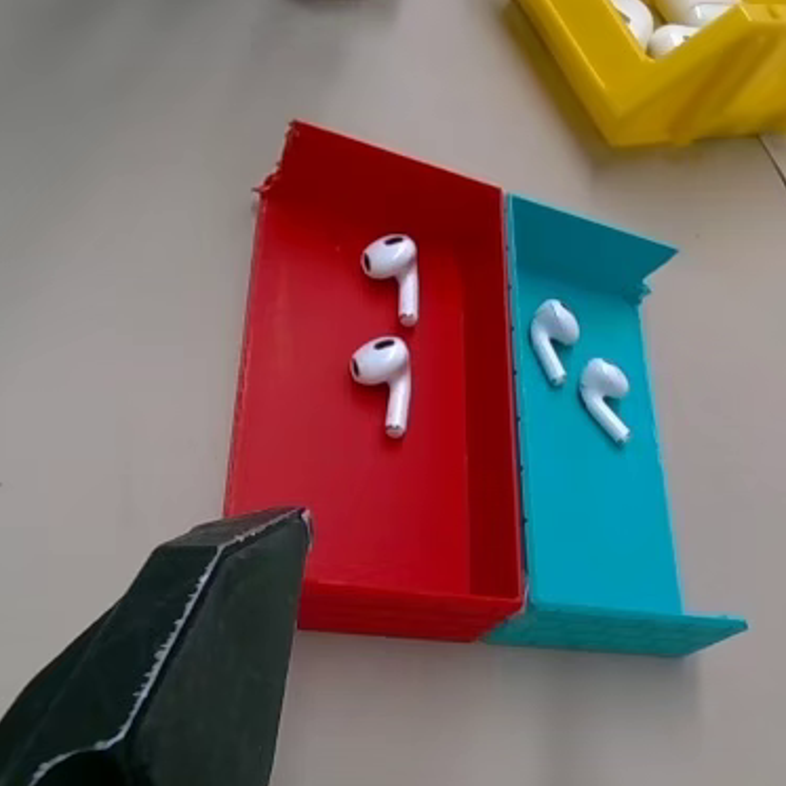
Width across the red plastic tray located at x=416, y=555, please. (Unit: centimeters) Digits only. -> 8.0
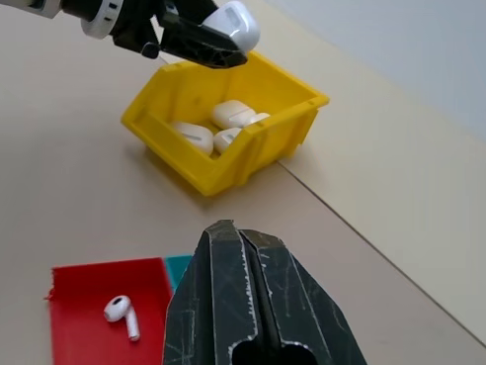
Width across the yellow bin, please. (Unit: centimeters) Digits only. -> 14.6
